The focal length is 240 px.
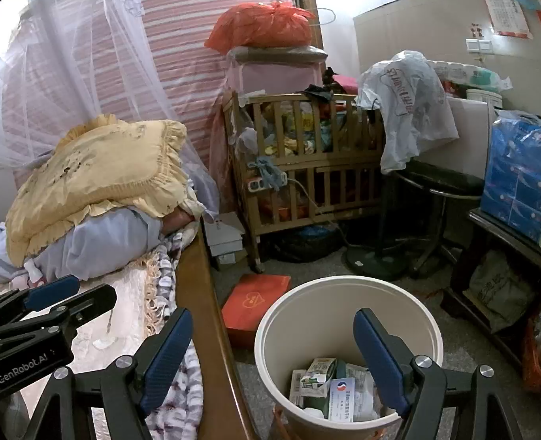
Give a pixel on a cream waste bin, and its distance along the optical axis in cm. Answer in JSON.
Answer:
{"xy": [346, 295], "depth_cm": 40.3}

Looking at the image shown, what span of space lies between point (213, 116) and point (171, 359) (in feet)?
5.420

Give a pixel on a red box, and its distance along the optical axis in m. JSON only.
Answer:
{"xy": [259, 303], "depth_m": 0.857}

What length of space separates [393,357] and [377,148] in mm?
1272

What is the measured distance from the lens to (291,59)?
1104 mm

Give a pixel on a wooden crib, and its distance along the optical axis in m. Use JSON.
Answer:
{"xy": [307, 165], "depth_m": 1.090}

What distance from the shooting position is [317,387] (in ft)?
1.133

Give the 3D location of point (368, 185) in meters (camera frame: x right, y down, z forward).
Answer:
(0.521, -0.192, 1.221)

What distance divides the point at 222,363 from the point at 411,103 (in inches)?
37.95

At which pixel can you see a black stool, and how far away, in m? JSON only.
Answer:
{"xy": [437, 188], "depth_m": 0.810}

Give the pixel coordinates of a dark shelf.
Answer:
(524, 244)

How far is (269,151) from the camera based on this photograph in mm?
1041

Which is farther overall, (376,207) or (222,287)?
(376,207)

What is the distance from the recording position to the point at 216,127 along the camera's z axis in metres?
1.498

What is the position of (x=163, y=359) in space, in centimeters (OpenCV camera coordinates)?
(-4.2, 5.3, 7.7)

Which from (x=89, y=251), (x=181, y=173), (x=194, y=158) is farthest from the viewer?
(x=194, y=158)

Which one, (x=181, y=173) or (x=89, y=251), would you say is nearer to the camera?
(x=89, y=251)

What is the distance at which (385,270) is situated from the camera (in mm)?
1049

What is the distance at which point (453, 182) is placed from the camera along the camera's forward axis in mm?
763

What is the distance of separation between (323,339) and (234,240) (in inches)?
32.58

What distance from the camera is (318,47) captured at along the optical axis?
146.5cm

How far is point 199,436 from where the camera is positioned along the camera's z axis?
17.2 centimetres
